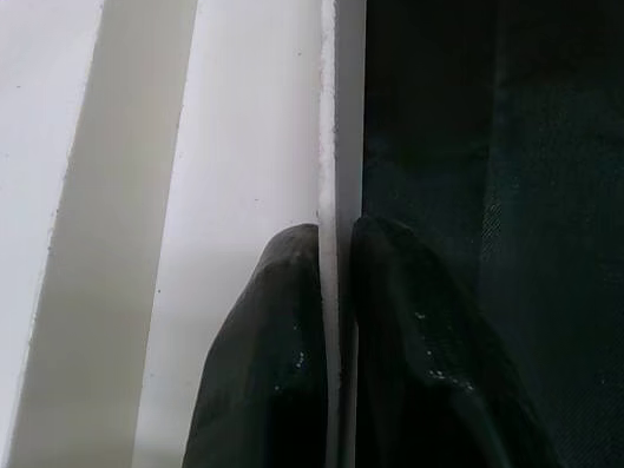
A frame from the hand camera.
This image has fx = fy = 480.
Input: How far does the spot at (231, 198) sit from the spot at (348, 243)?
A. 12.9 cm
B. 6.6 cm
Output: B.
Input: How far does the spot at (25, 383) sit from the spot at (322, 177)?
A. 8.5 cm
B. 17.8 cm
C. 37.4 cm
D. 78.4 cm
Output: A.
Input: How far does the spot at (293, 351) sit from the spot at (211, 64)?
A. 18.6 cm
B. 12.6 cm
Output: B.
Input: Need depth of the spot at (231, 198) from the camera.
A. 20.4 cm
B. 14.4 cm
Output: B.
Input: Quick one: depth of the spot at (293, 351)?
A. 12.0 cm
B. 6.3 cm
C. 3.3 cm
Output: B.
Input: What's the distance from my viewpoint to the spot at (322, 177)?
A. 37.7 cm
B. 78.7 cm
C. 8.7 cm
D. 18.1 cm
Output: C.
